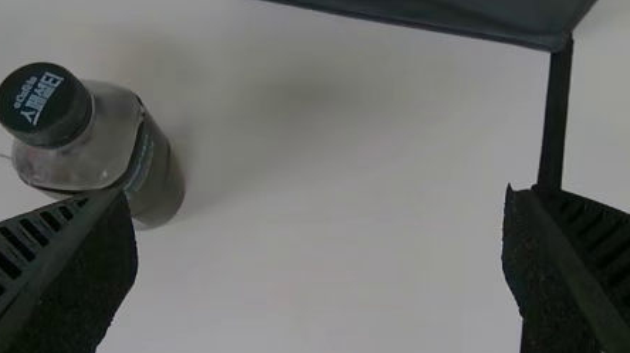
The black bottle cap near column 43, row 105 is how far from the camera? ~262 mm
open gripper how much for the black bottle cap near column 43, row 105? ~42 mm
